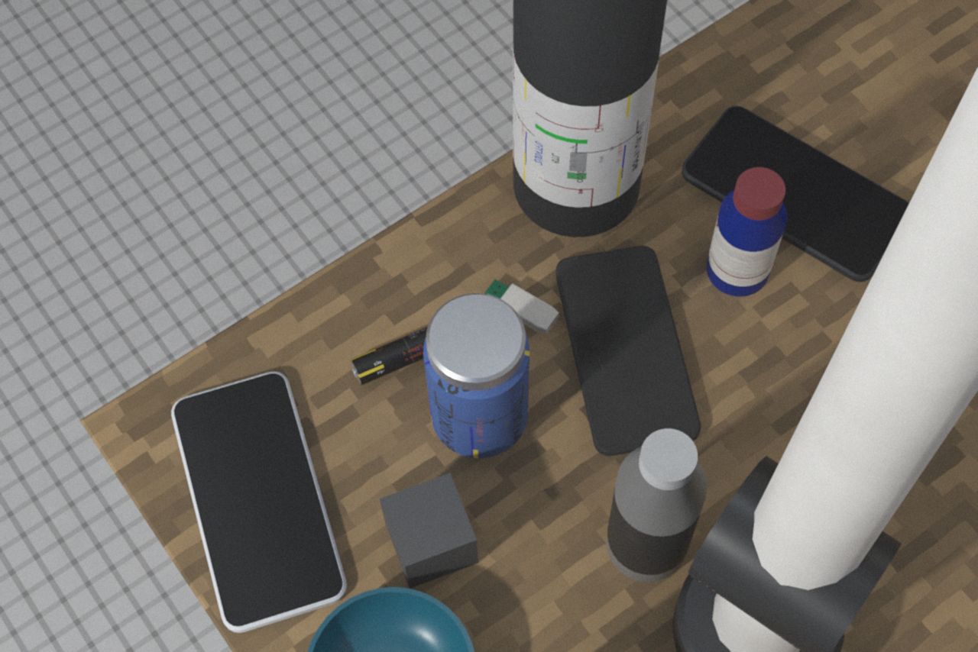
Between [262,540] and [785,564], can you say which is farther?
[262,540]

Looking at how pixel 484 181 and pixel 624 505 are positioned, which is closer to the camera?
pixel 624 505

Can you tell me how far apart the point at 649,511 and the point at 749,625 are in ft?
0.26

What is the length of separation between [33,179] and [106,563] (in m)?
0.59

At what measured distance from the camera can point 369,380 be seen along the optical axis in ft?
3.18

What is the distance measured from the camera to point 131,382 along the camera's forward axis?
2.00 meters

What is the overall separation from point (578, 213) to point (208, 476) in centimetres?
29.2

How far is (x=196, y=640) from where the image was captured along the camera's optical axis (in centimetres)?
184.2

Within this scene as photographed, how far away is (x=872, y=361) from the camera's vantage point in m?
0.58

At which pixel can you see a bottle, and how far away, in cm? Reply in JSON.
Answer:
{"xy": [655, 506], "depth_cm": 81.5}

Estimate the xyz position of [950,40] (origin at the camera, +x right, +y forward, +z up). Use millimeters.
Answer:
(333, 1092, 206)

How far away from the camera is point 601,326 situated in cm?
98.5

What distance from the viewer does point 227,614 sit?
903mm

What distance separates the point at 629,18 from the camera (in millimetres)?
817

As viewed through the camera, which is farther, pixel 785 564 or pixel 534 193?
pixel 534 193

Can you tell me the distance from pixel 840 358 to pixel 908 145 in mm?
488

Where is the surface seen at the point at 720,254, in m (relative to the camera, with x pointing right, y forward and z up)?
(0.148, 0.970, 0.046)

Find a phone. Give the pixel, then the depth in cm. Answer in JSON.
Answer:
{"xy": [815, 195], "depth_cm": 102.6}

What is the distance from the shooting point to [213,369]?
0.98 meters
